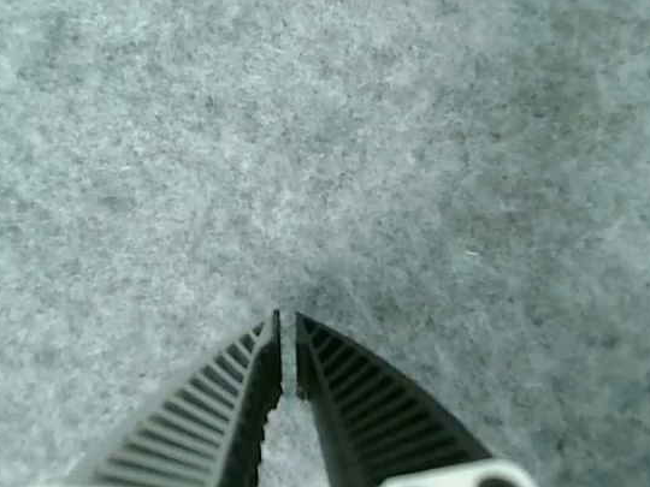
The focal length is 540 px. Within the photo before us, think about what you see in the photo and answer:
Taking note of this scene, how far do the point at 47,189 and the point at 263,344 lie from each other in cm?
6.9

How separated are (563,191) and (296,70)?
0.243ft

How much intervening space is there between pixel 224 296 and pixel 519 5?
10.5 cm

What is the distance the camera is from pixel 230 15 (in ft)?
0.45

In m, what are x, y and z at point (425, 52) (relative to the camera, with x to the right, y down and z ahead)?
(0.026, -0.049, 0.137)

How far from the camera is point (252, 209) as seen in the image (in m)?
0.14

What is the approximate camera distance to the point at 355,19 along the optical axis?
13.7 cm

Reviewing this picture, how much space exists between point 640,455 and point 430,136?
0.314 ft

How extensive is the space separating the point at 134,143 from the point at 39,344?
0.177 feet

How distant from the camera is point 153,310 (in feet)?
0.44

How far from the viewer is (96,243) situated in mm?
135

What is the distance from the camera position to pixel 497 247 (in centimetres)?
13.6

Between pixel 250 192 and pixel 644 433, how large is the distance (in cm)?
11.6

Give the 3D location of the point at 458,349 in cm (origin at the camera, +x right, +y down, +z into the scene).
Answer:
(3.3, 2.6, 13.6)

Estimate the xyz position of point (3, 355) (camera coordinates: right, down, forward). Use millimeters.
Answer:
(-78, 27, 134)

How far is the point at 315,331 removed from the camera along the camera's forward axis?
112mm

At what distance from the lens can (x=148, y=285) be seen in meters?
0.14

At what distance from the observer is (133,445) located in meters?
0.08
